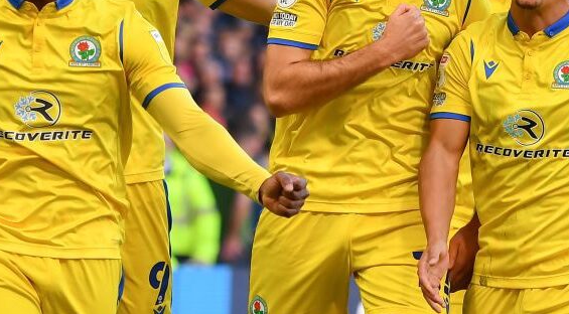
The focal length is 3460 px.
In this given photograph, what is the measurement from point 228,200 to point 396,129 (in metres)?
13.3

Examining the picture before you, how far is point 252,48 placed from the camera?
34.4 meters

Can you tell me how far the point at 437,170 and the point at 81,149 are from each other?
1.53 meters

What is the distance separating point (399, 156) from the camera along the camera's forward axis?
12863mm

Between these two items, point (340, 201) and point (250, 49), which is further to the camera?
point (250, 49)

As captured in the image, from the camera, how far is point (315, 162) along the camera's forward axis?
1300 cm

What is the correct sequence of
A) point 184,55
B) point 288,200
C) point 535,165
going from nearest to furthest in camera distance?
point 288,200 → point 535,165 → point 184,55

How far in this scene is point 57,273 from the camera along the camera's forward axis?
11.5 metres

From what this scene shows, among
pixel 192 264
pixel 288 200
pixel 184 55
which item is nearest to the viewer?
pixel 288 200

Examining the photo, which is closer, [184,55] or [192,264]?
[192,264]

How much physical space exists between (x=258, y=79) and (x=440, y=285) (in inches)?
851

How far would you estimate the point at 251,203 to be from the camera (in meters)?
26.7

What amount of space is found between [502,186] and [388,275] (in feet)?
1.77

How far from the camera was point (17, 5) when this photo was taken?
458 inches

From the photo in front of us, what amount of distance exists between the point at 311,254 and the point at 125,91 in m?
1.48

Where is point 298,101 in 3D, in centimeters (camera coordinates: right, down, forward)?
(5, -20, 1254)

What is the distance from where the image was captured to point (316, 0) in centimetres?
1286

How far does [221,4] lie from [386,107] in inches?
55.7

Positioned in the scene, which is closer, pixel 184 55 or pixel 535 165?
pixel 535 165

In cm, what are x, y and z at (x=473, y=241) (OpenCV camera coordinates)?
(73, 32, 1326)

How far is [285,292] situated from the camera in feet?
43.1

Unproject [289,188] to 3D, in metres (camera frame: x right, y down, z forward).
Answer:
(0.02, 0.10, 10.49)

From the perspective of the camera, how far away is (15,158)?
11.4 m
